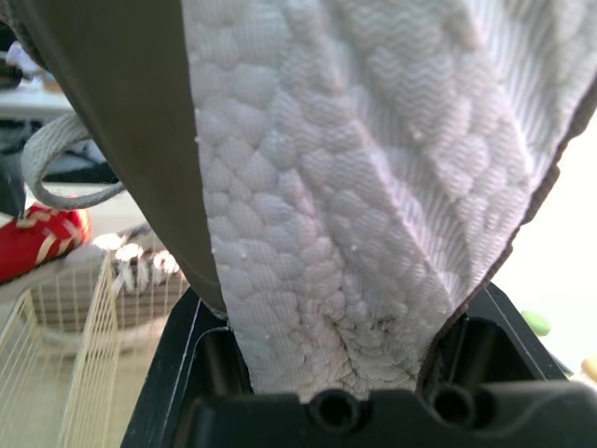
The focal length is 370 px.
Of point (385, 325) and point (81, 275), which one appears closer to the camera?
point (385, 325)

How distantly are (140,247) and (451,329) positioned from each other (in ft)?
1.022

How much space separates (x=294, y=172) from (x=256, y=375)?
0.039m

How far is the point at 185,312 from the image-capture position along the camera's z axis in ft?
0.228

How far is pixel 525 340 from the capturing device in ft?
0.207

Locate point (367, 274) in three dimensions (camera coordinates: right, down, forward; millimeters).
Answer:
(11, 8, 59)

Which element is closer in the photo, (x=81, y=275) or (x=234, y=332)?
(x=234, y=332)

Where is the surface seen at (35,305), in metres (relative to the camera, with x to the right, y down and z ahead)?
(-0.228, 0.070, 0.314)

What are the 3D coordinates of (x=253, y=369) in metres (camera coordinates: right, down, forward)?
(-0.009, 0.027, 0.069)

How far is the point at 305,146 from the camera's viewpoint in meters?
0.062

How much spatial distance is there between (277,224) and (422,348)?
0.036 metres

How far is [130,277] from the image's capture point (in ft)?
1.113

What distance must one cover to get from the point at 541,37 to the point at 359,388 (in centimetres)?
7.0

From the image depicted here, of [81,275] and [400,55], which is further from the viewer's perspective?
[81,275]

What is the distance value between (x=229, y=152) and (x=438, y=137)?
0.115 feet

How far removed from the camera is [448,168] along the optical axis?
6.2 cm

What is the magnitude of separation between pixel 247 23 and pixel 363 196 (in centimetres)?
3.3

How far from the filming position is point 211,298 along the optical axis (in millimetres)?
66

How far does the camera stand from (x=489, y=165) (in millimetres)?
63

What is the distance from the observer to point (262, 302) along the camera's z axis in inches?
2.35

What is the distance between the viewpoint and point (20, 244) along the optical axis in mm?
444
